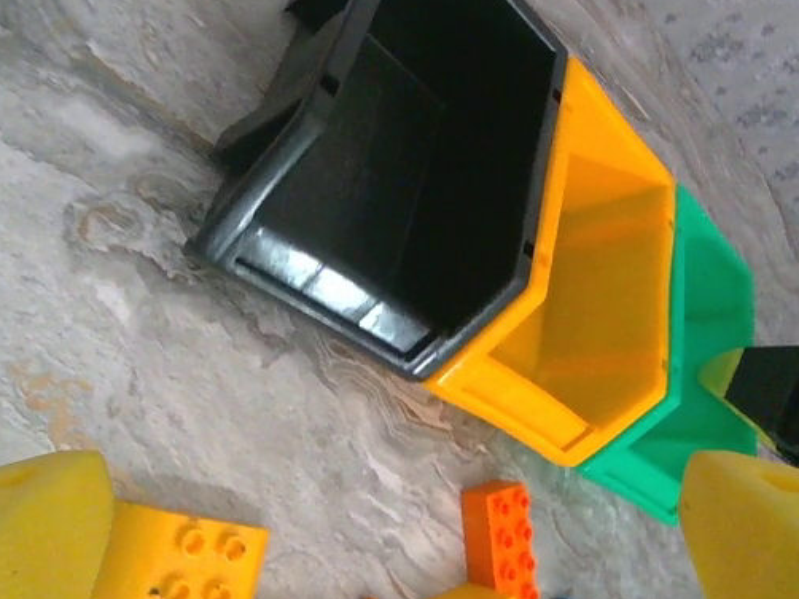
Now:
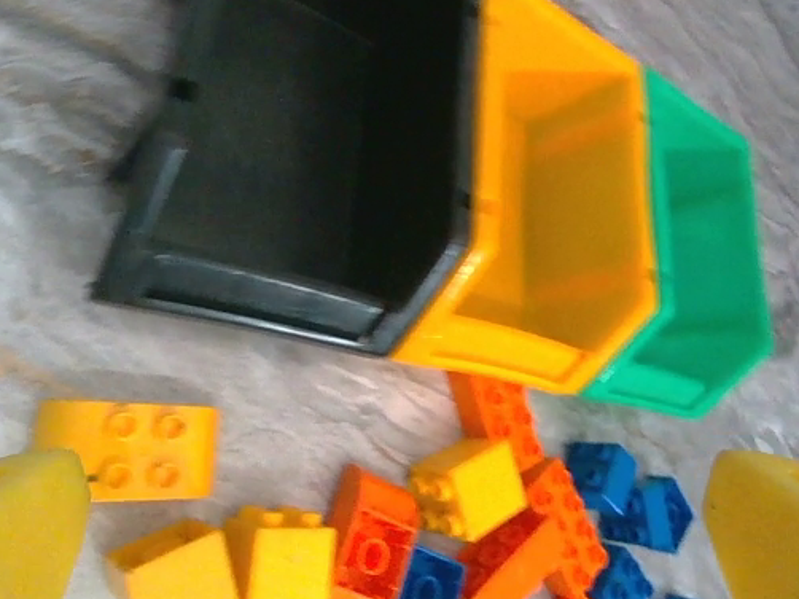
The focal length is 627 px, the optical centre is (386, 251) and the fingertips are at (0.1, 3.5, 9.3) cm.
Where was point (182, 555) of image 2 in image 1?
out of view
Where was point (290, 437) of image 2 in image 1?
[320, 562]
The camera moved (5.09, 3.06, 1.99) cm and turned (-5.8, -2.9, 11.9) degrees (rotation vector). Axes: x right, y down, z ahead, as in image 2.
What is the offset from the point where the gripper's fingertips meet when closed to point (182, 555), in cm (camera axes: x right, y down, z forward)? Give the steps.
Match in image 1: out of view, so can't triangulate
Estimated depth: about 19.9 cm
Right of the camera: about -6.6 cm
Down from the camera: about 9.8 cm
From the fingertips = (right, down, depth) - fingertips = (-6.6, 9.8, 19.9) - (0.1, 3.5, 9.3) = (-6.7, 6.3, 10.6) cm
Between the fingers? no
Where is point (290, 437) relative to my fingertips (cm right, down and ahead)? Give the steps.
Match in image 1: (320, 562)
Lens distortion: small
Without the rotation = (320, 562) rotated by (5.8, 2.9, -11.9) degrees = (410, 490)
Disparity in x = 410 - 290 = 120 px
Pixels from centre = 410 - 386 = 24 px
Depth = (focal length * move right - pixels from centre * move ahead) / disparity = (627 * 5.09 - 24 * 1.99) / 120 = (3191.43 - 47.76) / 120 = 3143.67 / 120 = 26.2 cm
Right of the camera = (x - centre x) * depth / focal length = (290 - 386) * 26.2 / 627 = -4.0 cm
Down from the camera = (y - centre y) * depth / focal length = (437 - 251) * 26.2 / 627 = 7.8 cm
From the fingertips = (right, down, depth) - fingertips = (-4.0, 7.8, 26.2) - (0.1, 3.5, 9.3) = (-4.1, 4.3, 16.9) cm
Between the fingers? no
